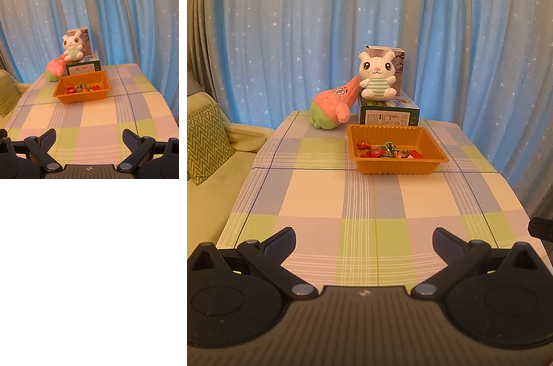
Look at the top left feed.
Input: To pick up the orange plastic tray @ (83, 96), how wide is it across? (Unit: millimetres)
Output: 276 mm.
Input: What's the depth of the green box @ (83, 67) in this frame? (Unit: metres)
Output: 0.71 m.
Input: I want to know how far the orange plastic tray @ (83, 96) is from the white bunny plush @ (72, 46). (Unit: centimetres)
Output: 33 cm.
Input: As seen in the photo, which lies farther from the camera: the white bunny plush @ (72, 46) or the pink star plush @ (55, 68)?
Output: The pink star plush.
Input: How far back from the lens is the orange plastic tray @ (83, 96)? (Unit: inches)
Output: 23 in.
